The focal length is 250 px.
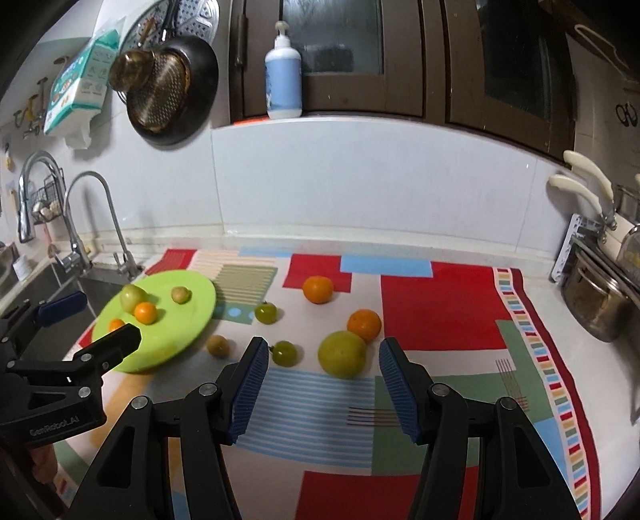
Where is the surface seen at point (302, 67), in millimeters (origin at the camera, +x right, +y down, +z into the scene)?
(-39, -382, 332)

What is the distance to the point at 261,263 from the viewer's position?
0.423 m

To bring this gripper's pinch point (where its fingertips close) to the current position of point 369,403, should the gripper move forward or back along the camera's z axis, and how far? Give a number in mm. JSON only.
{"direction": "forward", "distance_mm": 87}

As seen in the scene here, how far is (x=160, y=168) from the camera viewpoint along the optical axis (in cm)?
39.2

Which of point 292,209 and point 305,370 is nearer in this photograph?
point 305,370

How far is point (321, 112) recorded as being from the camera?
372 millimetres

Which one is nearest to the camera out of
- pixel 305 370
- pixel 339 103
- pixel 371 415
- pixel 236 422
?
pixel 236 422

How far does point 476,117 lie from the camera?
324 mm

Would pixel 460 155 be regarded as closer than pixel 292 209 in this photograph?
Yes

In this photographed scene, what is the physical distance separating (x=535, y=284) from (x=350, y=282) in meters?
0.399

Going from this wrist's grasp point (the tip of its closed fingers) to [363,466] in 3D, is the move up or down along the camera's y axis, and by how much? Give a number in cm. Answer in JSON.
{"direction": "down", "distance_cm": 12.6}

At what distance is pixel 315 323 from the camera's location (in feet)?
1.030

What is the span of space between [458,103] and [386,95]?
137 millimetres

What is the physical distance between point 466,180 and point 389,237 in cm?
17.3

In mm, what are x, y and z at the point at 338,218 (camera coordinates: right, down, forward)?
(26, -98, 416)

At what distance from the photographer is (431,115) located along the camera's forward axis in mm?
345

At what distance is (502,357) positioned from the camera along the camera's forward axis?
243mm

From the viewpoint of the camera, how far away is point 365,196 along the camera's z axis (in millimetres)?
388

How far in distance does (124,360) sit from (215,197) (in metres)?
0.326

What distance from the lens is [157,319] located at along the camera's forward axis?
0.986 ft

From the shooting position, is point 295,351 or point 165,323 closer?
point 295,351

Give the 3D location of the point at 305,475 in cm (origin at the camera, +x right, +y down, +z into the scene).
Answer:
(-1.5, 16.7, 15.5)

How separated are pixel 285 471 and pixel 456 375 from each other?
205mm

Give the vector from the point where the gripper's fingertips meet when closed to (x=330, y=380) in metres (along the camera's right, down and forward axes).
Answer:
(0.006, 0.073, 0.112)

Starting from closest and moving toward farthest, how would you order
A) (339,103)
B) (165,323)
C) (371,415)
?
(371,415) → (165,323) → (339,103)

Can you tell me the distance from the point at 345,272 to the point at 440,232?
18.7 centimetres

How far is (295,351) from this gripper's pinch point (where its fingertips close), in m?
0.136
